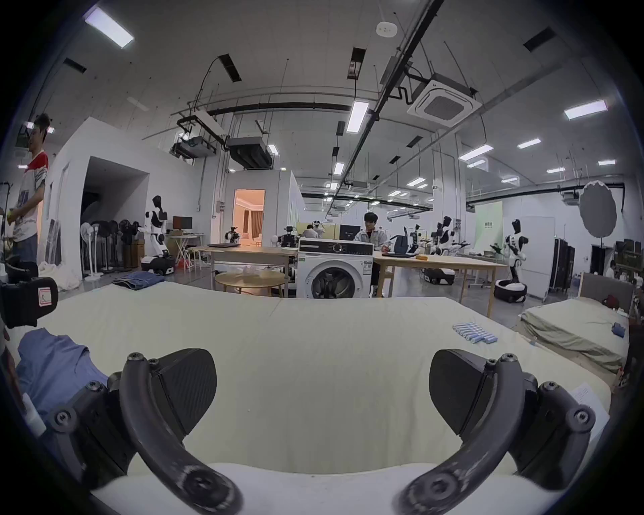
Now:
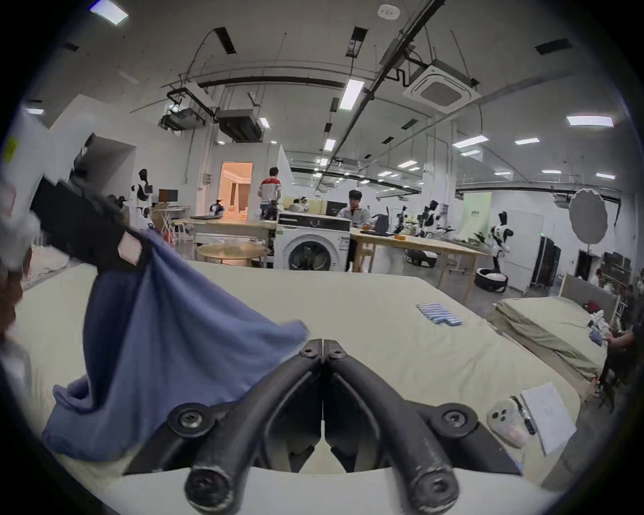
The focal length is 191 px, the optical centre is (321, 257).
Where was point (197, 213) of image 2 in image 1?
[212, 240]
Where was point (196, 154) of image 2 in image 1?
[209, 181]
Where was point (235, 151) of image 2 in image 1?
[247, 178]
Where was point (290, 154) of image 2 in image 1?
[300, 180]
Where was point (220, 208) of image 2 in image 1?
[236, 236]
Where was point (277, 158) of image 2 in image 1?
[289, 184]
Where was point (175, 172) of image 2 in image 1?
[189, 200]
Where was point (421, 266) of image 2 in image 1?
[439, 284]
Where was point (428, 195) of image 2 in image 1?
[440, 212]
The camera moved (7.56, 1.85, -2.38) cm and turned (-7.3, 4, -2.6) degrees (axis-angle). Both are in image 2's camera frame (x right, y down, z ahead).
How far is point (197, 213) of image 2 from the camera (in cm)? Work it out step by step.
Match in image 1: (212, 240)
Lens distortion: too large to triangulate
Estimated depth ≈ 520.5 cm
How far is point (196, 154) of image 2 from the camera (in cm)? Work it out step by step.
Match in image 1: (209, 181)
Lens distortion: too large to triangulate
Estimated depth ≈ 466.3 cm
